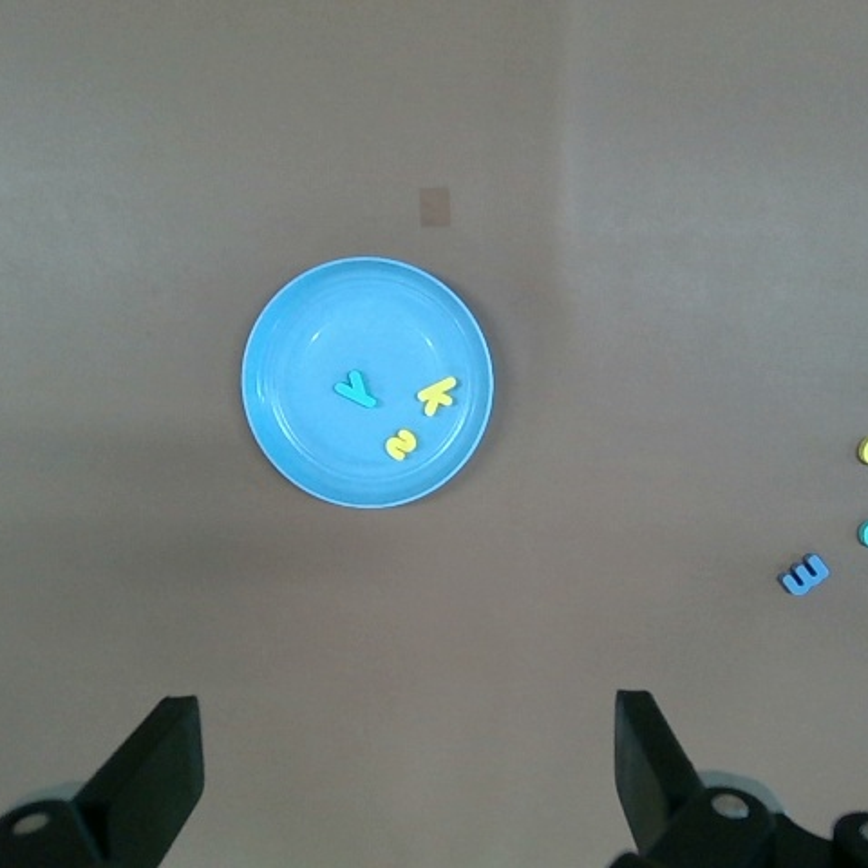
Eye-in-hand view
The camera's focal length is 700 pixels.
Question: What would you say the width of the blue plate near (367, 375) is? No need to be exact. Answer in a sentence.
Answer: The blue plate near (367, 375) is approximately 20 cm in width.

